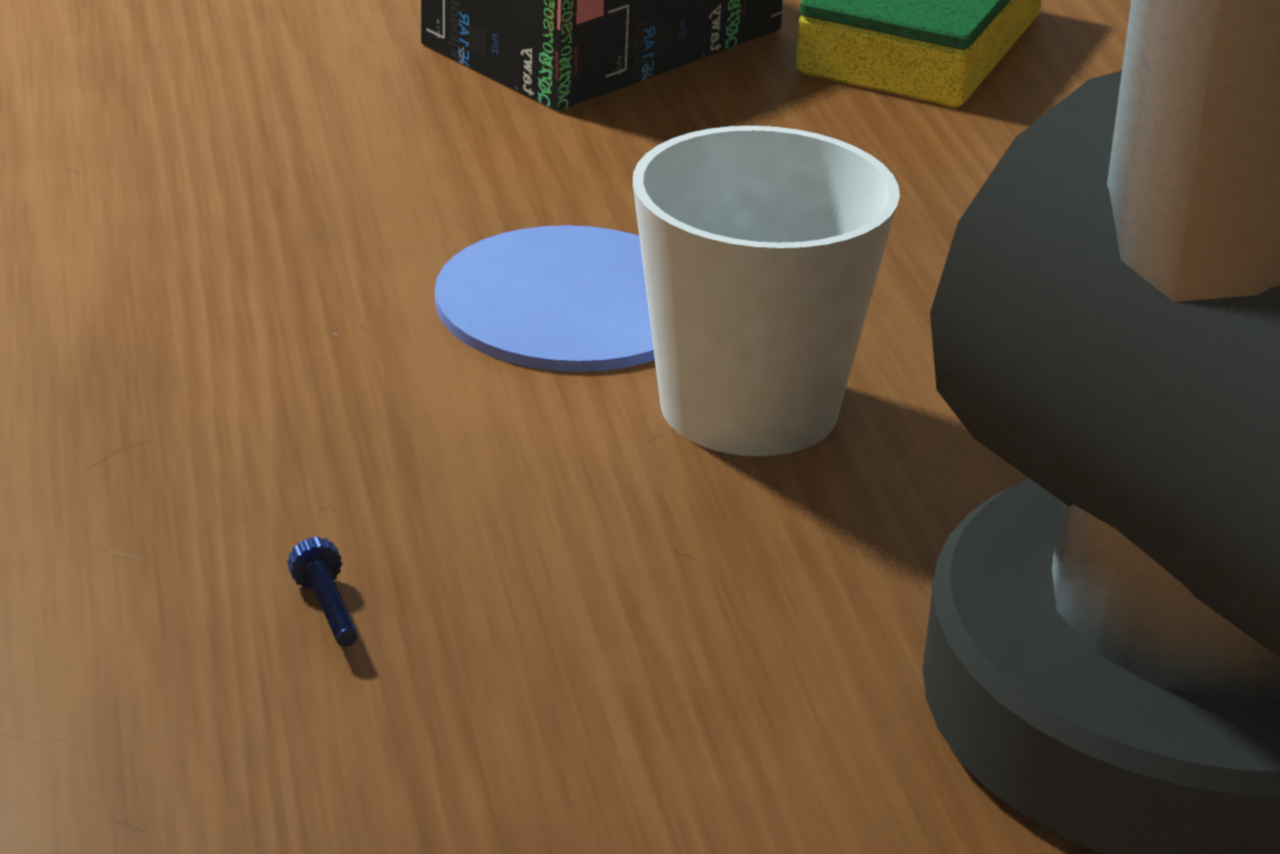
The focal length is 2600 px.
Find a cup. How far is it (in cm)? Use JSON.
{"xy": [753, 303], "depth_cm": 74.2}
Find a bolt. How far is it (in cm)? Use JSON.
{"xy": [320, 575], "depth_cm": 70.2}
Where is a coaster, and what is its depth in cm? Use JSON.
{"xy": [550, 298], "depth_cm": 84.7}
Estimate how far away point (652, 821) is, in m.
0.638
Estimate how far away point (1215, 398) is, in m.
0.572
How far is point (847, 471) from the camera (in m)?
0.774
